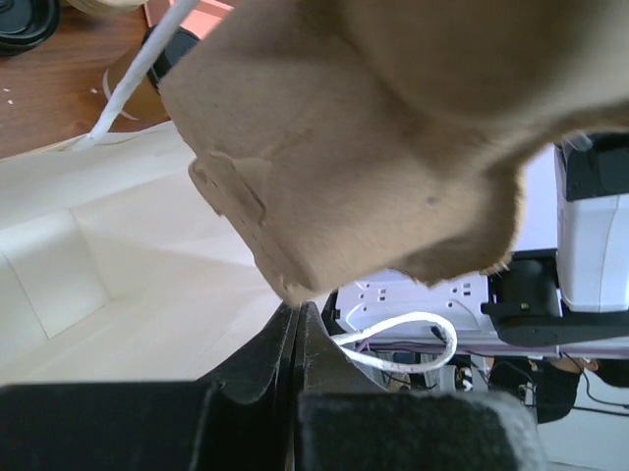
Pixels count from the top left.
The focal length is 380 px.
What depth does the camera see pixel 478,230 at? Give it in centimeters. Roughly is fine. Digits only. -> 8
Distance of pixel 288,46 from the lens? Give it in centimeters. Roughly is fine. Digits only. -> 8
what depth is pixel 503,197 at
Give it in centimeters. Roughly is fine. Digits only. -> 8
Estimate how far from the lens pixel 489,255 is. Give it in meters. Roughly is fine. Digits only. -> 0.09
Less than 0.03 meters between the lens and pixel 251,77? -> Nope.
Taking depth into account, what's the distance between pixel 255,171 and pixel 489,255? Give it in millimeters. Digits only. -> 58
